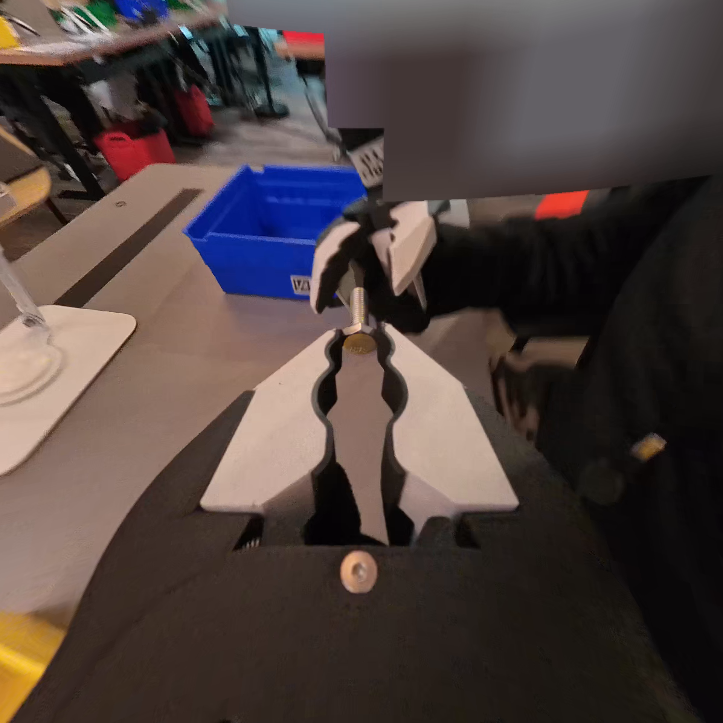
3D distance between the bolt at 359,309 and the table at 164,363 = 332 mm
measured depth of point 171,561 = 54 mm
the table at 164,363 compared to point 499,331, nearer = The table at 164,363
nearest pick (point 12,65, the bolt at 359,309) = The bolt at 359,309
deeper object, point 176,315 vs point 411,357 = Point 176,315
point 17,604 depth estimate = 232 mm
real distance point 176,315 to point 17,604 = 317 mm
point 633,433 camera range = 214 mm
